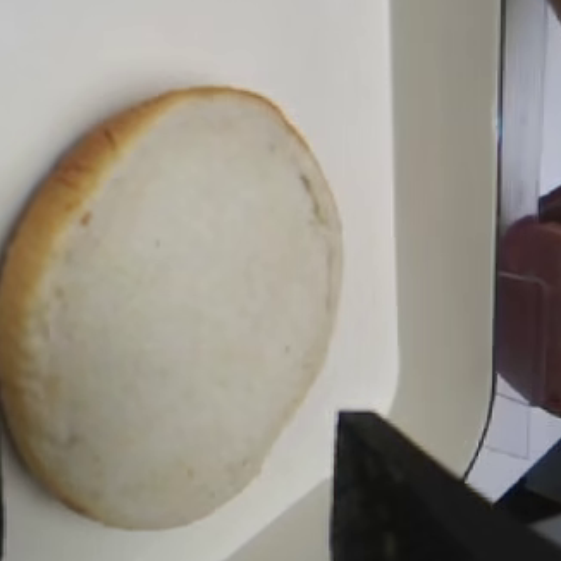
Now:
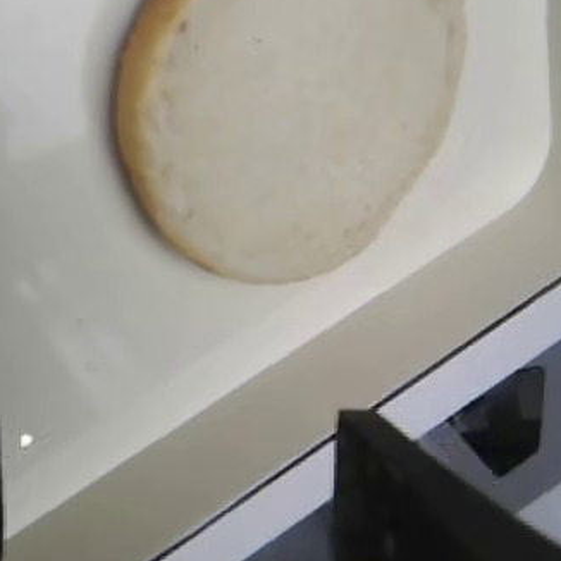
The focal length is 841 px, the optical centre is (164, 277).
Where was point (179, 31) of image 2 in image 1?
[81, 223]
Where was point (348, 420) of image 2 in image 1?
on the gripper
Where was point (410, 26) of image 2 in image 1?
[297, 247]
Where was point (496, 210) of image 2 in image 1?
hidden
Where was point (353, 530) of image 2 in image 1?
on the gripper
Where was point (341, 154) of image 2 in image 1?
[230, 375]
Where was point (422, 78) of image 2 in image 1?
[306, 301]
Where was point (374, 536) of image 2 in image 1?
on the gripper
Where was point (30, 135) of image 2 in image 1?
out of view
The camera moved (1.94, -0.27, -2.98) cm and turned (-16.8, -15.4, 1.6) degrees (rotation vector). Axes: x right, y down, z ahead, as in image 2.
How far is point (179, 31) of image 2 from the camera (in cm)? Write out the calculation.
In image 1: (81, 223)
Lens distortion: small
Corrected for the turn = (81, 223) rotated by (16.8, 15.4, -1.6) degrees = (307, -41)
Parallax in x = 307 - 179 = 128 px
Pixels from centre = 307 - 164 = 143 px
Depth = (focal length * move right - pixels from centre * move ahead) / parallax = (841 * 1.94 - 143 * (-2.98)) / 128 = (1631.54 - (-426.14)) / 128 = 2057.68 / 128 = 16.1 cm
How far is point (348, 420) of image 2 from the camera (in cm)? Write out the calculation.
In image 1: it moves with the camera, so can't triangulate
Estimated depth: about 11.3 cm
